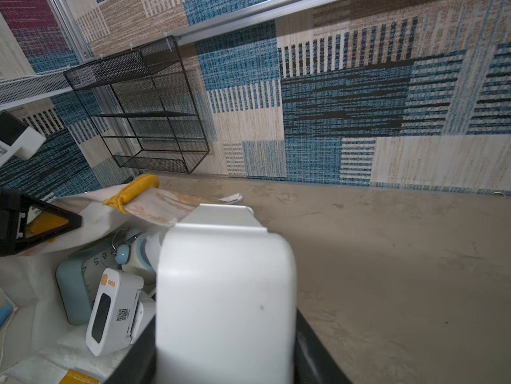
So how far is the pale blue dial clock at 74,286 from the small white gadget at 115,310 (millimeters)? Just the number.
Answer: 85
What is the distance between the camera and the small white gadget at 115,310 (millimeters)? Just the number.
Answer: 297
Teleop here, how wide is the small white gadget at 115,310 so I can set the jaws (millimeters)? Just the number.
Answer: 63
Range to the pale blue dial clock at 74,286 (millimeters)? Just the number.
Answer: 327
